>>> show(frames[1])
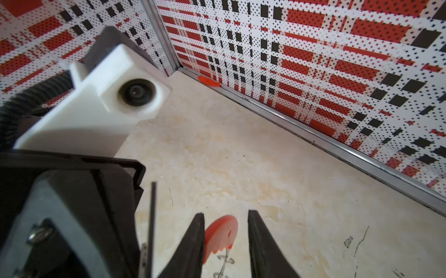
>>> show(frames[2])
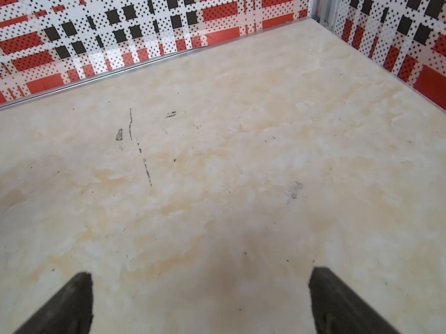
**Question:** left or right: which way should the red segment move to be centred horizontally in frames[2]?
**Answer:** Left.

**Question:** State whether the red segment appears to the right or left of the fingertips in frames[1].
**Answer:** Right.

